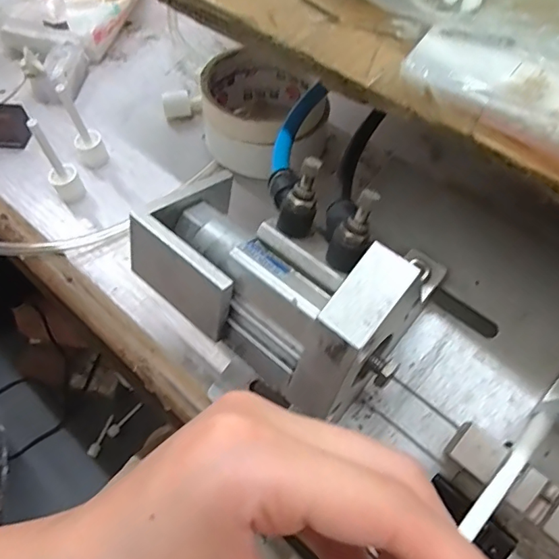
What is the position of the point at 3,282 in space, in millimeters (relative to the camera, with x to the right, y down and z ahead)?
(-493, 5, 891)

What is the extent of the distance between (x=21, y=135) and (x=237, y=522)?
1.198ft

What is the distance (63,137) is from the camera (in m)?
0.383

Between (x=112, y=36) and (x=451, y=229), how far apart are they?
1.157 ft

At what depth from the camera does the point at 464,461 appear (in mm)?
188

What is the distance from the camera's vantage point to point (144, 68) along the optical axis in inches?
16.75

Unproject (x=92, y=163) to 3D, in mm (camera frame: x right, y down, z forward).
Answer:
(-138, -86, 368)

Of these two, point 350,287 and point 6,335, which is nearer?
point 350,287

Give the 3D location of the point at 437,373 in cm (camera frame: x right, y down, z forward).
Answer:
(7.3, 4.3, 23.0)

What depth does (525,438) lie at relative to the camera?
0.611 feet

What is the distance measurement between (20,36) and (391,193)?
0.362 metres

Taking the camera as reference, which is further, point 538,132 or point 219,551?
point 538,132

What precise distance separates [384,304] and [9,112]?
1.113ft

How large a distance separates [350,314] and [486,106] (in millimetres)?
82

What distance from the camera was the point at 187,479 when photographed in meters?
0.112

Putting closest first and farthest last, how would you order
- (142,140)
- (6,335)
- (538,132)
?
(538,132) < (142,140) < (6,335)

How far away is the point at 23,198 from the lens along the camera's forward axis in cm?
36.1

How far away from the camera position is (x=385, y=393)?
0.769ft

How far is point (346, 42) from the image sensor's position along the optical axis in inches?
8.05

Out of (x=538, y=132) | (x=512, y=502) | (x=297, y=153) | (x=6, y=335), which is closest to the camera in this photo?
(x=538, y=132)

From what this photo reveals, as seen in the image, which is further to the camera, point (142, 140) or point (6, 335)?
point (6, 335)

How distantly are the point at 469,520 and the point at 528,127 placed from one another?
13.9 centimetres

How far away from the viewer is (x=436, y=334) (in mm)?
235
